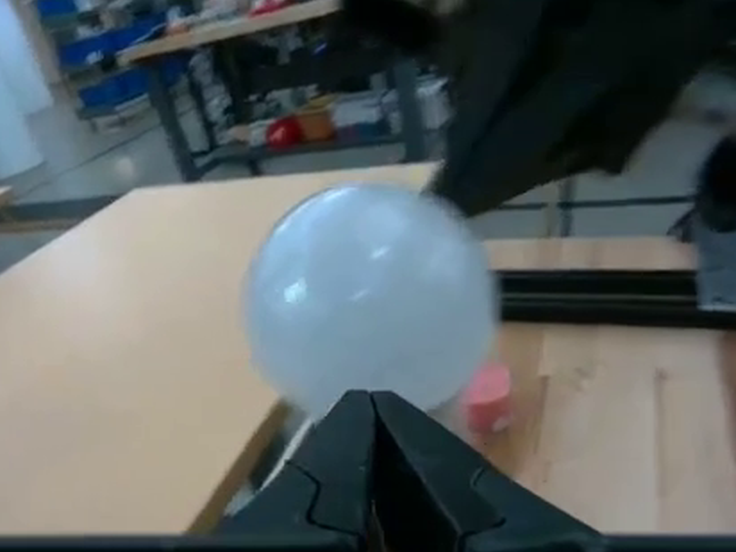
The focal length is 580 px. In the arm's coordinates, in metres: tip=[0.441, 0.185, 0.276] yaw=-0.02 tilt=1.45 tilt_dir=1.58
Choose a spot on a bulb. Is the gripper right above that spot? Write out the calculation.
Bulb: pixel (370, 301)
Where the gripper would land: below the picture
Offset right in the picture ≈ 0.004 m
Offset up in the picture ≈ 0.023 m
Picture right, in the arm's axes = (cos(yaw), sin(yaw)) = (cos(-0.02), sin(-0.02)) = (1.000, -0.020)
Picture up, in the arm's axes = (-sin(yaw), cos(yaw)) = (0.020, 1.000)
Move = offset right · picture right + offset up · picture up = 0.004 · (1.000, -0.020) + 0.023 · (0.020, 1.000) = (0.004, 0.023) m
Goal = tip + move = (0.441, 0.185) + (0.004, 0.023) = (0.445, 0.208) m
Length of the move = √(0.004² + 0.023²) = 0.023 m
Lined up (within 0.02 m)? 0.023 ≥ 0.02, so no
